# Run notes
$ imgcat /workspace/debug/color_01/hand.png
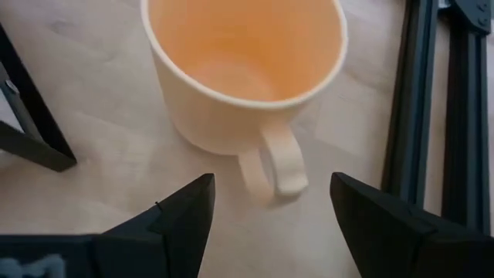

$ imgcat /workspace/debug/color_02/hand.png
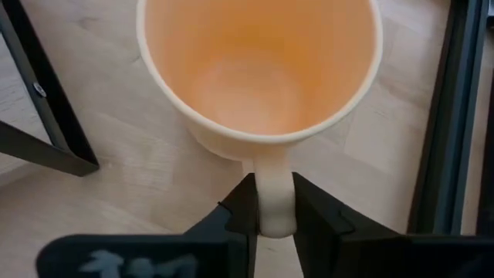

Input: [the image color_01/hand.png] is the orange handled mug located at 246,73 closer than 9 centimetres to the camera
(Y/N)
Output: N
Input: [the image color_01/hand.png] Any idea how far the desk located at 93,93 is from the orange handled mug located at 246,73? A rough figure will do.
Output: Approximately 11 centimetres
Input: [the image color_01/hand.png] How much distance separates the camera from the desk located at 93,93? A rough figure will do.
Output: Approximately 17 centimetres
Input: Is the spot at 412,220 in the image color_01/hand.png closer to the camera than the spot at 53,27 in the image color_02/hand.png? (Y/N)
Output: Y
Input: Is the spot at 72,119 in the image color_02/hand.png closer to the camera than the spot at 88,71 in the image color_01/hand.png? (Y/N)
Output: Y
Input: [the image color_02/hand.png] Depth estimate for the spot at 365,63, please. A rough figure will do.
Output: Approximately 10 centimetres
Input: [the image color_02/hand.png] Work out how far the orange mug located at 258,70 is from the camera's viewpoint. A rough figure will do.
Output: Approximately 15 centimetres
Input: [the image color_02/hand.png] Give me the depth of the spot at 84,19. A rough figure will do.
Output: Approximately 17 centimetres
